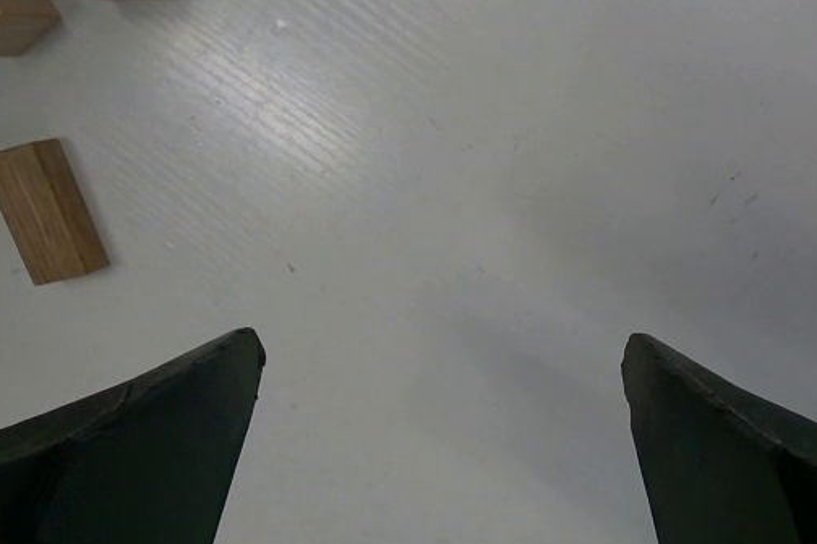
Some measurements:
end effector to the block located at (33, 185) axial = 11 cm
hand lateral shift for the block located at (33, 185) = 18 cm to the left
